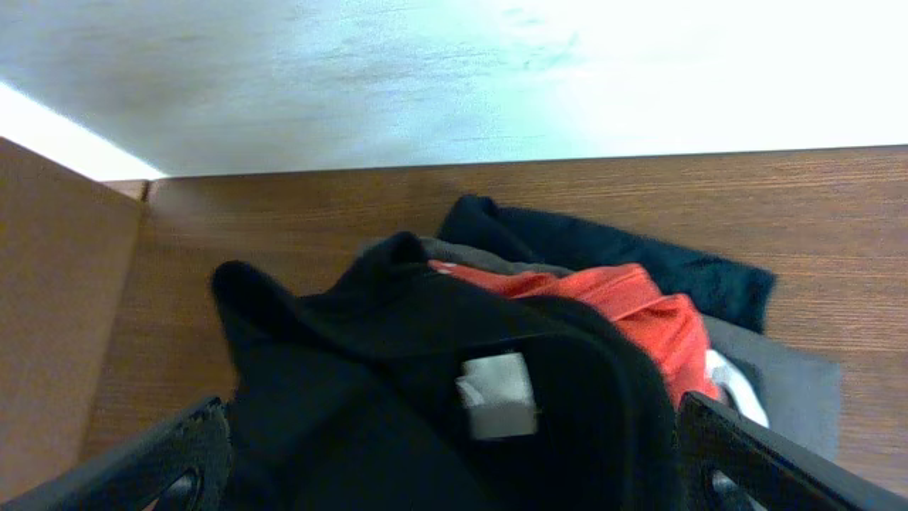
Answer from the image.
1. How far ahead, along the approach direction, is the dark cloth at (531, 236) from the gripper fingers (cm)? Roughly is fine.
25 cm
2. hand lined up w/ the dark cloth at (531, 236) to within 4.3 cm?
no
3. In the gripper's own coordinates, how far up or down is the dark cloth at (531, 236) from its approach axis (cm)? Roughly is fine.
down 7 cm
